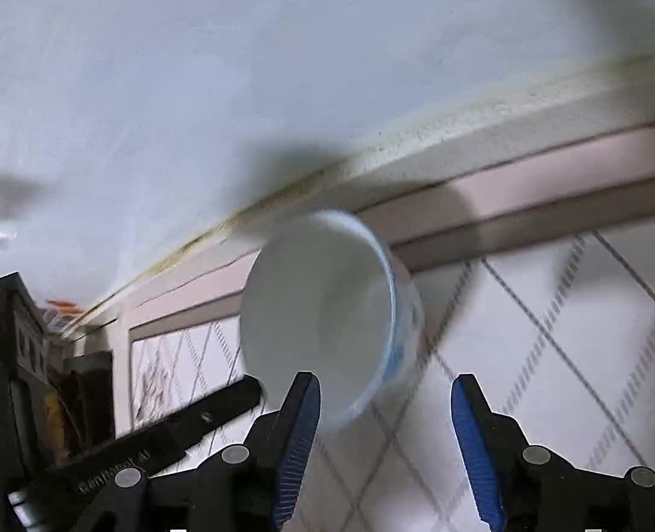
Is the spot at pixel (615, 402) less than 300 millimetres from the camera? yes
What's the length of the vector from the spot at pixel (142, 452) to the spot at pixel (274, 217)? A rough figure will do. approximately 181 millimetres
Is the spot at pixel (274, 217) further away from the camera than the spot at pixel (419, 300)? yes
